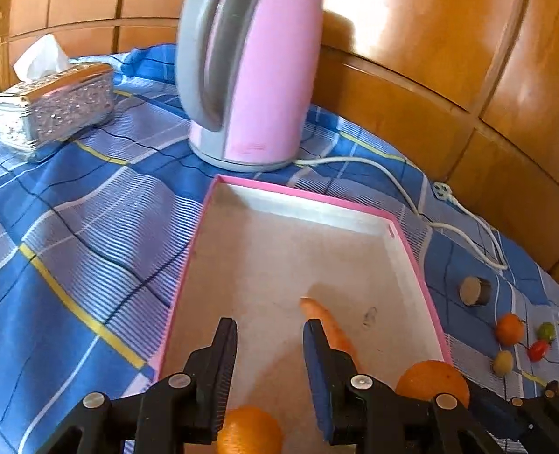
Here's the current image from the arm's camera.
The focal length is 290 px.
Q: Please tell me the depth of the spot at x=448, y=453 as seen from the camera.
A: 42 mm
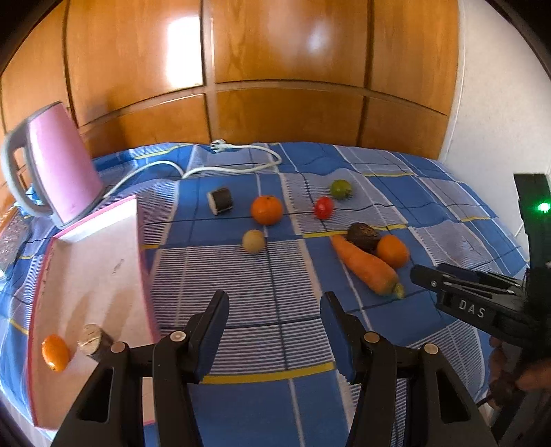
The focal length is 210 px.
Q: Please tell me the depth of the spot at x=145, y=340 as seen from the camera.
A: 145 mm
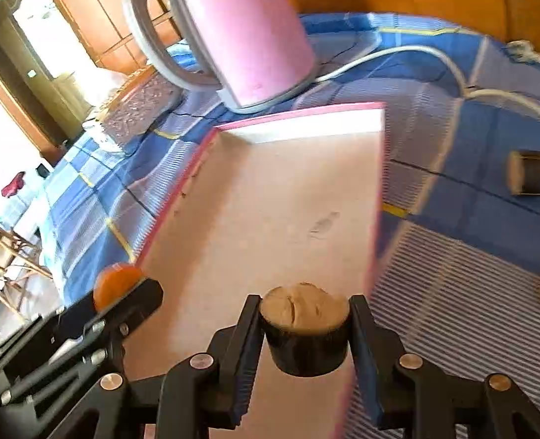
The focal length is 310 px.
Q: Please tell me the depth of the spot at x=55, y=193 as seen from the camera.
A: 597 mm
